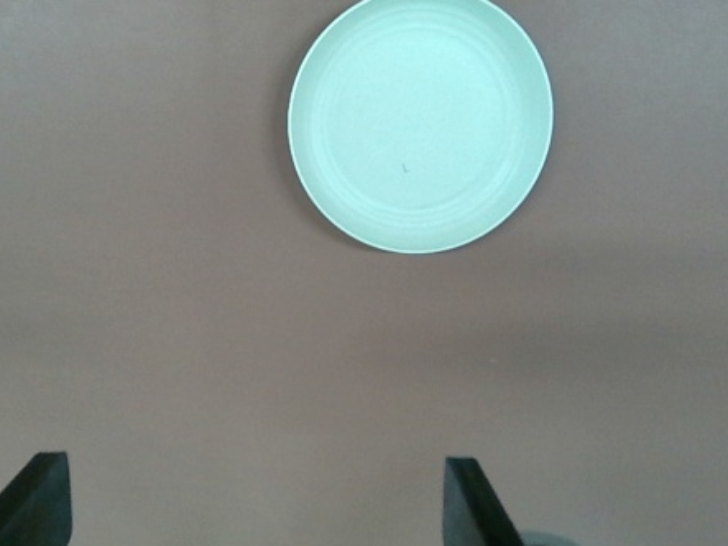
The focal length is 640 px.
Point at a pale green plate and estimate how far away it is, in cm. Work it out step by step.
Pixel: (423, 97)
Edges: (290, 119), (551, 119)
Apparent span = 551 - 290 = 261 px
Physical span ≈ 22.1 cm
Depth = focal length × physical span / apparent span = 640 × 22.1 / 261 = 54.2 cm
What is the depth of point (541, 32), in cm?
54.1
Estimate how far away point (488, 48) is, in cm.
53.8
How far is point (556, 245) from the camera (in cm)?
57.9
